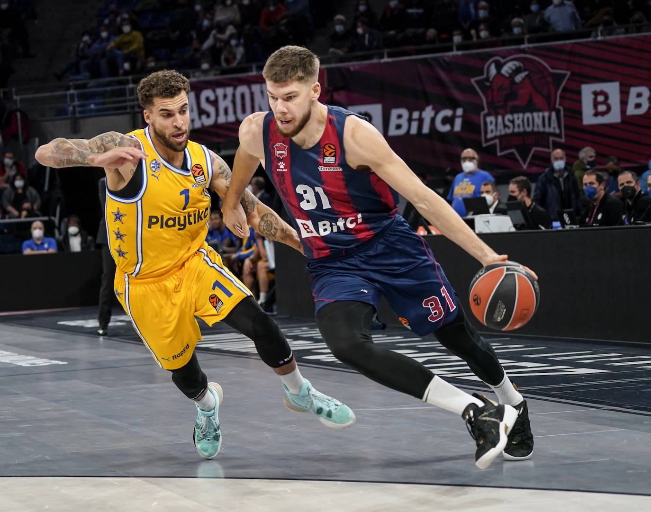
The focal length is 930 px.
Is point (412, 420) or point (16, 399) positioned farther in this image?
point (16, 399)

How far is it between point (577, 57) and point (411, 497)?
1128cm

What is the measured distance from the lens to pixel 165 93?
15.2ft

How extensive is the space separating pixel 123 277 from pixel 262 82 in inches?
466

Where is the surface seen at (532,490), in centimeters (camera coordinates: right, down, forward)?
(85, 97, 384)

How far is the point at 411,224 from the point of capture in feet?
39.8

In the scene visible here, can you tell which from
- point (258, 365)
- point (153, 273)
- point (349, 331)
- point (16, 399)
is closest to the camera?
point (349, 331)

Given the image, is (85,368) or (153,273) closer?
(153,273)

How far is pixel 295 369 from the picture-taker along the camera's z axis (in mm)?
4727

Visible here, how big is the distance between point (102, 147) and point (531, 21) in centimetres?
1241

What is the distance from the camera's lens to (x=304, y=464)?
4.51 meters

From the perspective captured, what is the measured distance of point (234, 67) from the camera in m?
16.6

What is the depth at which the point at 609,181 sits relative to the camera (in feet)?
41.5

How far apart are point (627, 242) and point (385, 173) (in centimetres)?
532

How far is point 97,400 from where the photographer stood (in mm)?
6871

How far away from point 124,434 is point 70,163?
1.77 m

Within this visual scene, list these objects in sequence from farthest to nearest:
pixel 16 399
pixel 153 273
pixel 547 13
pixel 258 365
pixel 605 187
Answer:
1. pixel 547 13
2. pixel 605 187
3. pixel 258 365
4. pixel 16 399
5. pixel 153 273

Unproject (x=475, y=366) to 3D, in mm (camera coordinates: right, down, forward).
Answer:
(718, 527, 4445)

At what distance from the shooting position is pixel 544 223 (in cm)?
1103

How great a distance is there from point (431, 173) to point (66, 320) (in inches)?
241

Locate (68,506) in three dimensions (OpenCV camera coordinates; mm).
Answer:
(-1067, 1041, 3877)

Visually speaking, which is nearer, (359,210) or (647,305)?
(359,210)

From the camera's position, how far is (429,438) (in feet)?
16.4
